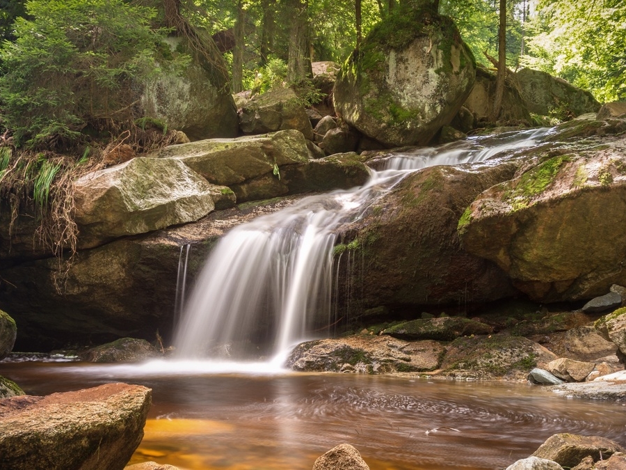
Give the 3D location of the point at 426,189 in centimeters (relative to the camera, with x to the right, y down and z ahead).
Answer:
(165, -67, 798)

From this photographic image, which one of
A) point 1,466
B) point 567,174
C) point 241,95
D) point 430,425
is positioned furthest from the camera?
point 241,95

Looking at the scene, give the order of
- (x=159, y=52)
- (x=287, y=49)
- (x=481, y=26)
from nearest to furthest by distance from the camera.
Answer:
1. (x=159, y=52)
2. (x=287, y=49)
3. (x=481, y=26)

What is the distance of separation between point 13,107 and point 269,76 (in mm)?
7765

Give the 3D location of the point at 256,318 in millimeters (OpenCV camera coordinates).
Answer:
(-891, 1306, 8452)

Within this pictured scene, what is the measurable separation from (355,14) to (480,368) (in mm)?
11869

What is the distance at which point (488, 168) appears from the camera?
336 inches

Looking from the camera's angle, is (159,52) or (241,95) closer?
(159,52)

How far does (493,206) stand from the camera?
23.1ft

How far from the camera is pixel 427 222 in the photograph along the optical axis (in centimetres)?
771

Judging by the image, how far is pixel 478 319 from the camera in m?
7.90

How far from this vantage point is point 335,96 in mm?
13674

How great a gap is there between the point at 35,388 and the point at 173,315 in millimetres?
3263

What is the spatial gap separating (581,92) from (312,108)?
982 centimetres

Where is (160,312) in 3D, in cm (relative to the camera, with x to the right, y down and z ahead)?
(-259, 132, 910)

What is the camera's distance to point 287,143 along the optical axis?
10.6 m

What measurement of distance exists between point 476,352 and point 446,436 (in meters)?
3.01

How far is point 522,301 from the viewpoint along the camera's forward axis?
320 inches

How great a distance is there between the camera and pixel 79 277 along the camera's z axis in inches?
348

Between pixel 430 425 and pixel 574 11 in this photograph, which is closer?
pixel 430 425

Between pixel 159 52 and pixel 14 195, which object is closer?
pixel 14 195

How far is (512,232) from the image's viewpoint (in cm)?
704

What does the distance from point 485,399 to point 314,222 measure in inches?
174
